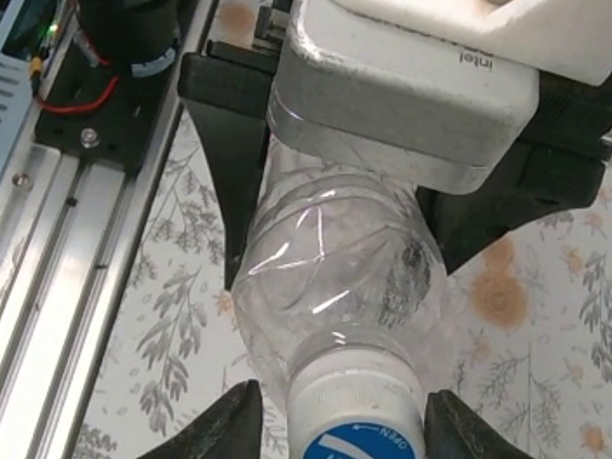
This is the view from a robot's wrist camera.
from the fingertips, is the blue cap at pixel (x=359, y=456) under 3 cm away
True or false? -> true
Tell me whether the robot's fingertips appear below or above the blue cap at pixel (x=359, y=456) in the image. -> above
